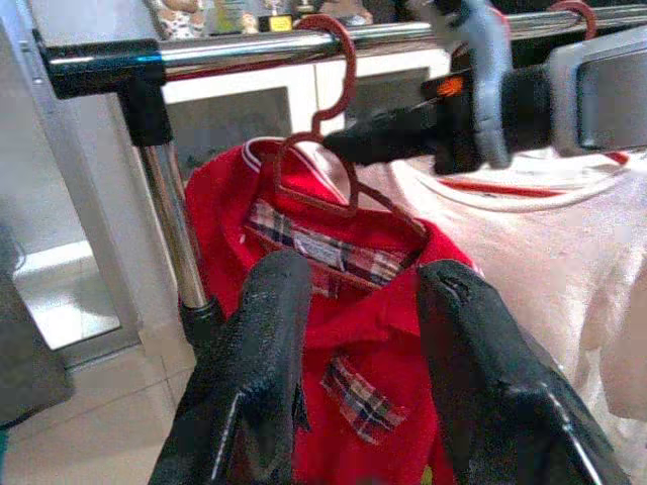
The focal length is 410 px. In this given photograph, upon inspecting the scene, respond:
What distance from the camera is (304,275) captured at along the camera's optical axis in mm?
90

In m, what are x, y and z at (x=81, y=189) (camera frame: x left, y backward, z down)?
(0.611, -1.019, -0.133)

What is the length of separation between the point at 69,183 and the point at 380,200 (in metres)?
0.96

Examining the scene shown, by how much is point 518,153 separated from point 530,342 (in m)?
0.19

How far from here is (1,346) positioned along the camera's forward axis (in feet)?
2.96

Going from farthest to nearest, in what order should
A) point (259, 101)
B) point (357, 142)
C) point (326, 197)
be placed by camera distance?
point (259, 101) > point (326, 197) > point (357, 142)

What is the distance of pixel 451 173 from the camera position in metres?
0.25

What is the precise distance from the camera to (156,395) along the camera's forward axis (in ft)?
3.56

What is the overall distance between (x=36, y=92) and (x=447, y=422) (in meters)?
1.13

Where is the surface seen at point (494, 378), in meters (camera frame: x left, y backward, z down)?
(-0.025, -0.060, 0.020)

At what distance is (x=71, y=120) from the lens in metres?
0.93

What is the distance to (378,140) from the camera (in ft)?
0.85

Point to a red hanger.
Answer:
(350, 71)

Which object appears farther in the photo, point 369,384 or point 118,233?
point 118,233

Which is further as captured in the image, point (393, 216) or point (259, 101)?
point (259, 101)

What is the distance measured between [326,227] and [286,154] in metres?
0.07

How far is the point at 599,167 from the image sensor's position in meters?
0.41

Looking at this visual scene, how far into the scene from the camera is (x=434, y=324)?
8.5 cm
